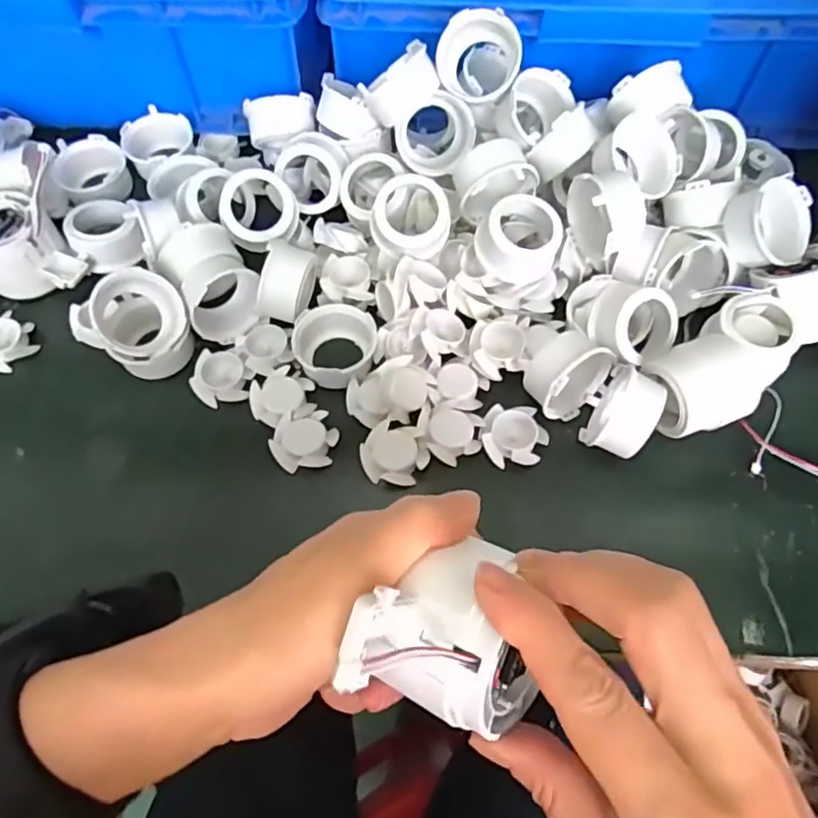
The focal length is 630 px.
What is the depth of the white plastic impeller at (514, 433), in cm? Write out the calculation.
Endpoints: (481, 436), (548, 436)
True size ≈ 4.2 cm
Apparent size = 548 − 481 = 67 px
Distance = focal length × true size / apparent size = 630 × 4.2 / 67 = 39.5 cm
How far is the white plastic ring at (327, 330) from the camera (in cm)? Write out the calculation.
Endpoints: (291, 343), (377, 343)
True size ≈ 5.7 cm
Apparent size = 377 − 291 = 86 px
Distance = focal length × true size / apparent size = 630 × 5.7 / 86 = 41.8 cm
